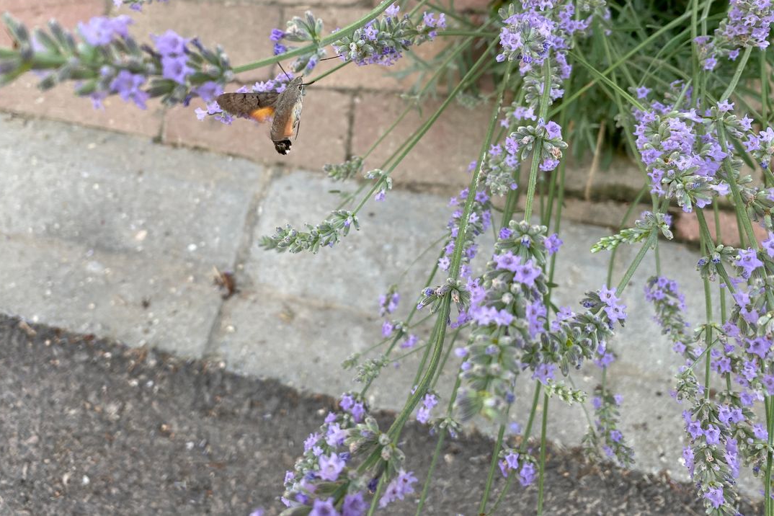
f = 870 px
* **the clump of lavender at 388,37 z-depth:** 437 mm
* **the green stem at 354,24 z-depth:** 381 mm
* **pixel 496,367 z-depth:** 330 mm
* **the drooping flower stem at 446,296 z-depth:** 410 mm
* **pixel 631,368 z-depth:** 643 mm
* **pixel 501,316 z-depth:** 340 mm
